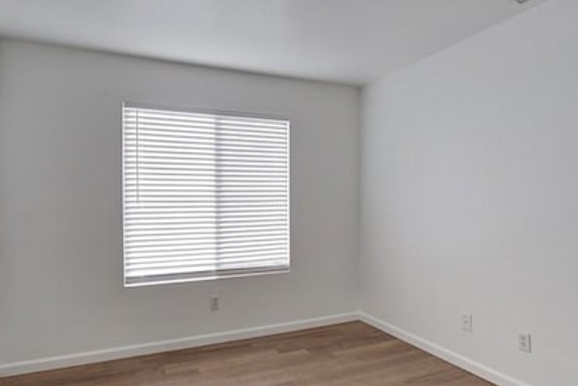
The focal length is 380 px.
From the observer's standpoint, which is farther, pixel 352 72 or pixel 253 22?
pixel 352 72

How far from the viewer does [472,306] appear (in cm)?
303

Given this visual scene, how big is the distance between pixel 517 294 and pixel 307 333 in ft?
6.24

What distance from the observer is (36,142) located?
115 inches

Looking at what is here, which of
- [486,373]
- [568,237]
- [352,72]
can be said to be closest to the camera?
[568,237]

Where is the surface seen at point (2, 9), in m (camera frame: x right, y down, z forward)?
(-1.84, -1.17, 2.40)

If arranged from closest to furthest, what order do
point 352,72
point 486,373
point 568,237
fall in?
1. point 568,237
2. point 486,373
3. point 352,72

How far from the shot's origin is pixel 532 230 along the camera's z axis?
2.63 meters

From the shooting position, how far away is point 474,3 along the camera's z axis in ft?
8.31

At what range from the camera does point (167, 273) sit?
336 cm

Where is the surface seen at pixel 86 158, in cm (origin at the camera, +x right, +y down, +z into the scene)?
(-166, -28, 307)

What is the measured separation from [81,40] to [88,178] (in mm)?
1062

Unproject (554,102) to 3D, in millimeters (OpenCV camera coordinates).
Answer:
(1655, -562, 2524)

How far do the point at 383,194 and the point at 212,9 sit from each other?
7.90ft

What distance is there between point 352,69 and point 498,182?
1687mm

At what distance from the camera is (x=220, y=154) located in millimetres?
3631

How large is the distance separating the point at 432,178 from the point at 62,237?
3136 mm

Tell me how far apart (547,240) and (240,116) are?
2.65 metres

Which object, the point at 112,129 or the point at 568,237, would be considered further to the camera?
the point at 112,129

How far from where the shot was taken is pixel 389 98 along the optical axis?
155 inches

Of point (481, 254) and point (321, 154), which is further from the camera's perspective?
point (321, 154)

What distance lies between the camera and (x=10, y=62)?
2847 mm

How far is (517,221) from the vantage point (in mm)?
2734
